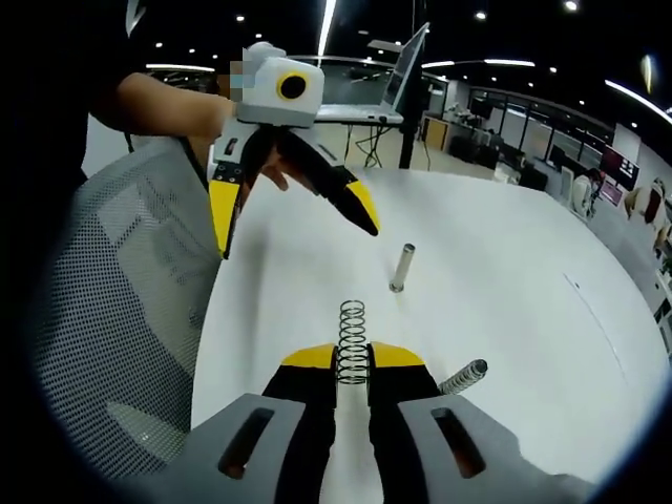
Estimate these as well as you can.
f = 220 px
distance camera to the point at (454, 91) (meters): 4.41
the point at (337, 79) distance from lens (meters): 4.27
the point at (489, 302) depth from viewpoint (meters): 0.23
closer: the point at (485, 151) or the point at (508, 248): point at (508, 248)
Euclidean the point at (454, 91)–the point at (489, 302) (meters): 6.64
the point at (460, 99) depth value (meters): 4.48
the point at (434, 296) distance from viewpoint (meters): 0.23
